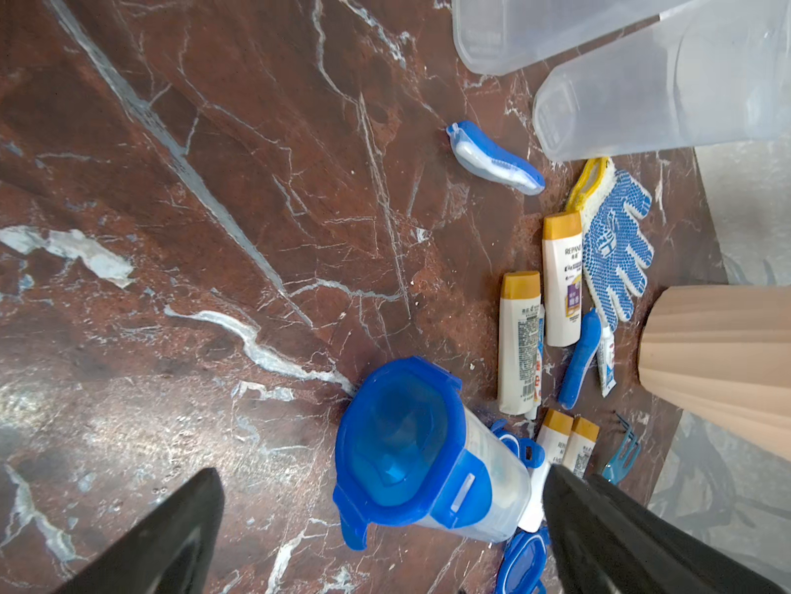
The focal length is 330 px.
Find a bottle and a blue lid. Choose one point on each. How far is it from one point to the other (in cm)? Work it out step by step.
Bottle: at (519, 306), depth: about 27.9 cm
Blue lid: at (411, 475), depth: about 17.4 cm
Offset across the image: about 12.9 cm
Depth offset = 27.9 - 17.4 = 10.5 cm
Straight-line distance = sqrt(offset across the image^2 + depth offset^2) = sqrt(12.9^2 + 10.5^2) = 16.6 cm
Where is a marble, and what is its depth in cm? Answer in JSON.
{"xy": [203, 223], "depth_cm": 16.6}
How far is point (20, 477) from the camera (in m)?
0.145
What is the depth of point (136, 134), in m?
0.147
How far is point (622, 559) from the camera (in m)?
0.065
